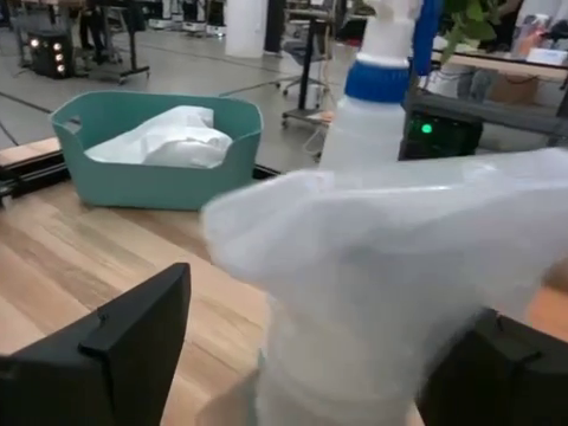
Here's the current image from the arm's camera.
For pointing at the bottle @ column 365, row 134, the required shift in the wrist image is up.
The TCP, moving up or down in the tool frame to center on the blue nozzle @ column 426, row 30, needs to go eight centimetres up.
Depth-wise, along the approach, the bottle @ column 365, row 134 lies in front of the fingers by eleven centimetres.
